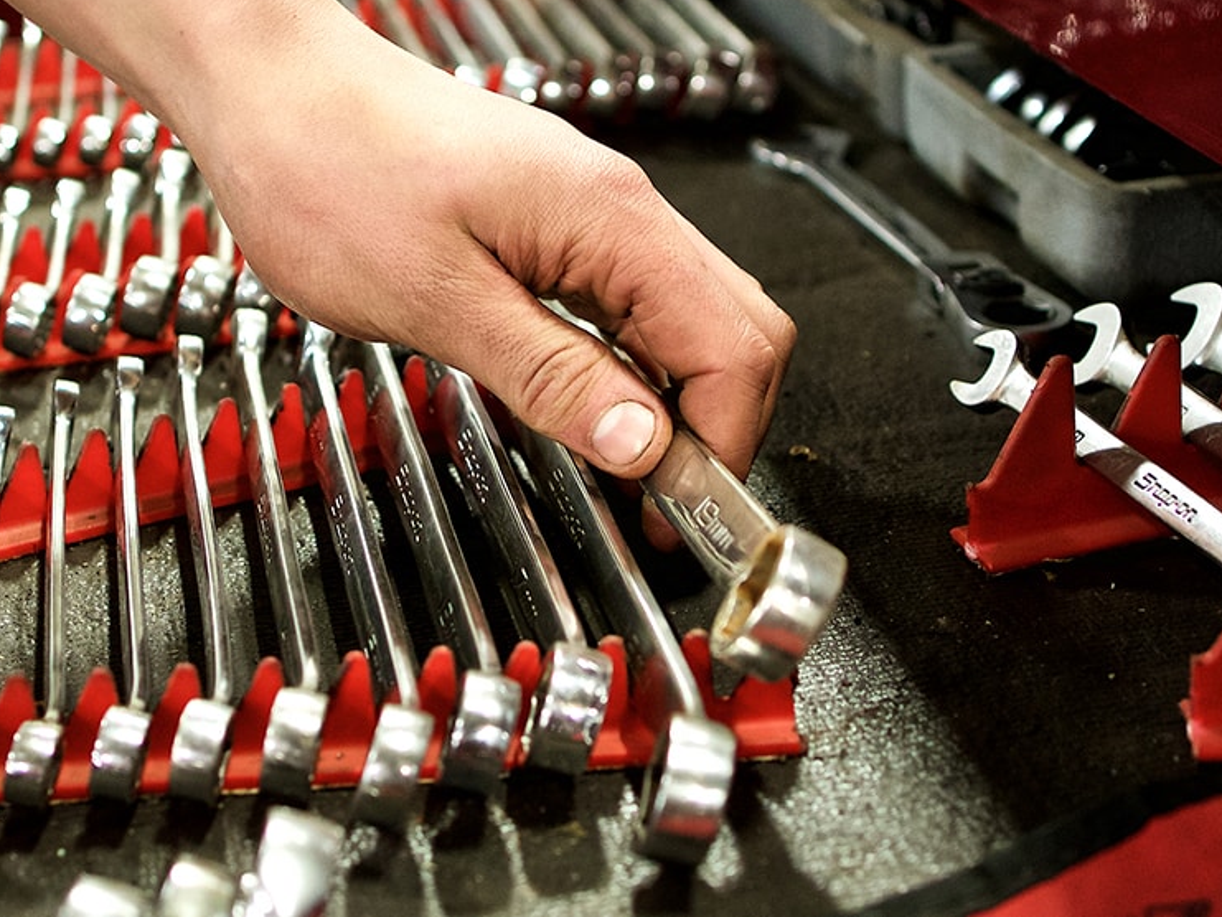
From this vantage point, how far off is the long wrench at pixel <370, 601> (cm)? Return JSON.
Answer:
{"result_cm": 57.3}
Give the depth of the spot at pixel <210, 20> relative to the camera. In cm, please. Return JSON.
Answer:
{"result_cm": 53.8}
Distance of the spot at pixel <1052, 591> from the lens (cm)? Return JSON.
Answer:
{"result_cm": 58.3}
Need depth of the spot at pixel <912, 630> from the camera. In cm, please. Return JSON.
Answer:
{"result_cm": 56.9}
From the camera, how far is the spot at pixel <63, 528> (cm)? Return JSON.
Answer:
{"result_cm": 63.0}
